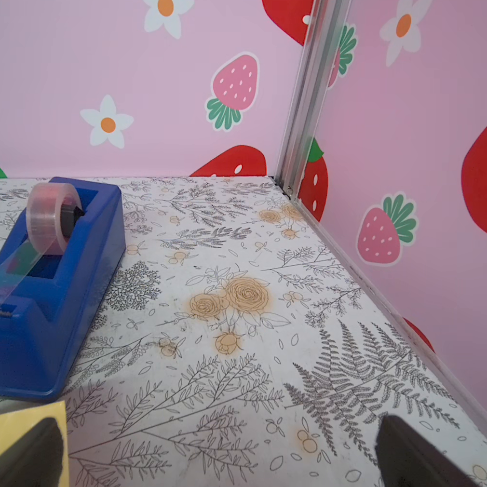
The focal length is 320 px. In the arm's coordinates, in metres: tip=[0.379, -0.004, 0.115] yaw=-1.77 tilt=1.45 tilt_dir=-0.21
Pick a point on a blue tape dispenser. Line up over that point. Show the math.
Blue tape dispenser: at (15, 326)
Going straight down, the gripper lands: below the picture
Error right in the picture ≈ -0.103 m
Error up in the picture ≈ 0.068 m
Picture right, in the arm's axes = (cos(yaw), sin(yaw)) = (cos(-1.77), sin(-1.77)) = (-0.198, -0.980)
Picture up, in the arm's axes = (-sin(yaw), cos(yaw)) = (0.980, -0.198)
Move = error right * picture right + error up * picture up = -0.103 * (-0.198, -0.980) + 0.068 * (0.980, -0.198) = (0.087, 0.087) m
Target = tip + move = (0.379, -0.004) + (0.087, 0.087) = (0.466, 0.083) m
Distance to move = sqrt(0.087^2 + 0.087^2) = 0.123 m
Lined up before the move (within 0.02 m)? 0.123 >= 0.02, so no
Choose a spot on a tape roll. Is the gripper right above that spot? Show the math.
Tape roll: at (53, 204)
Going straight down, the gripper lands: below the picture
Error right in the picture ≈ -0.113 m
Error up in the picture ≈ 0.147 m
Picture right, in the arm's axes = (cos(yaw), sin(yaw)) = (cos(-1.77), sin(-1.77)) = (-0.198, -0.980)
Picture up, in the arm's axes = (-sin(yaw), cos(yaw)) = (0.980, -0.198)
Move = error right * picture right + error up * picture up = -0.113 * (-0.198, -0.980) + 0.147 * (0.980, -0.198) = (0.166, 0.082) m
Target = tip + move = (0.379, -0.004) + (0.166, 0.082) = (0.545, 0.078) m
Distance to move = sqrt(0.166^2 + 0.082^2) = 0.185 m
Lined up (within 0.02 m)? 0.185 >= 0.02, so no
